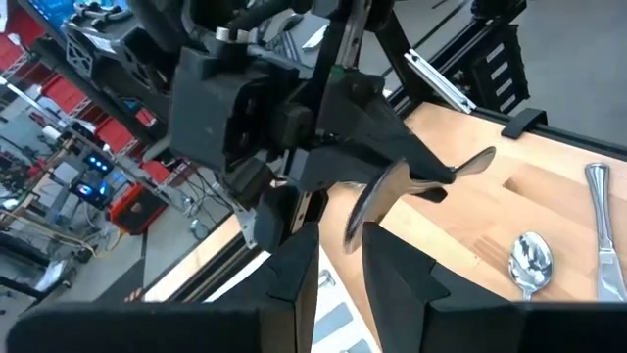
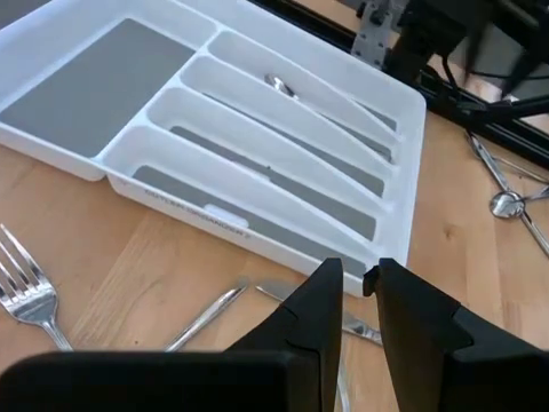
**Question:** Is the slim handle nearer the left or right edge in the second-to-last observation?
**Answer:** Right.

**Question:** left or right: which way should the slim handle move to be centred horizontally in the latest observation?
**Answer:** Right.

